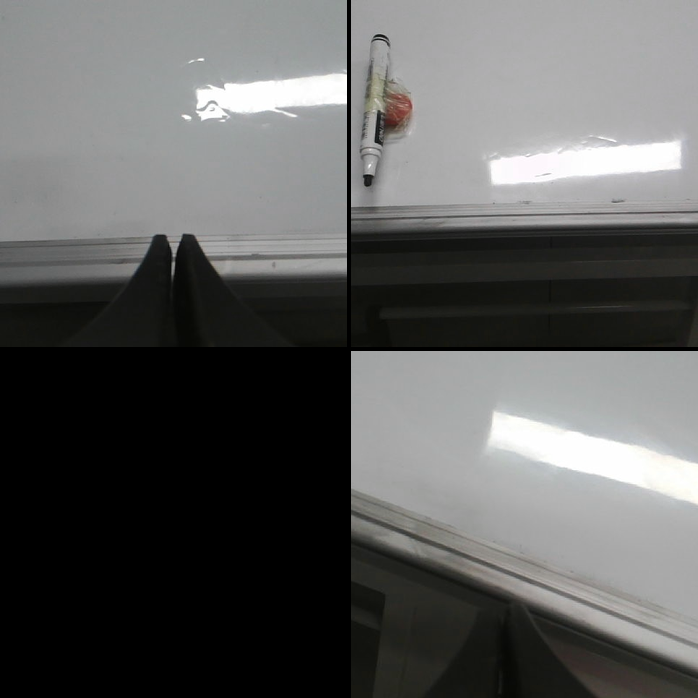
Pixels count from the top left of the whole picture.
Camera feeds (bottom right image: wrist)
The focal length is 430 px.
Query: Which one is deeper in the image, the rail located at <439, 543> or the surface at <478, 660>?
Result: rail located at <439, 543>
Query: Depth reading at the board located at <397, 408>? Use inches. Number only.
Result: 8
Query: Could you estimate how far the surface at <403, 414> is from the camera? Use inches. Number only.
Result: 8
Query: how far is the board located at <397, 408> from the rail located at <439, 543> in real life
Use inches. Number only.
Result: 3
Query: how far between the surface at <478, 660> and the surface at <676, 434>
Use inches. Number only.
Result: 7
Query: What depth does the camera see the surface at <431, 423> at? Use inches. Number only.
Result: 8
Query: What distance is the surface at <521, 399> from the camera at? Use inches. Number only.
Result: 8
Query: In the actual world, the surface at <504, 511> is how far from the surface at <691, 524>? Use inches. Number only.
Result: 3
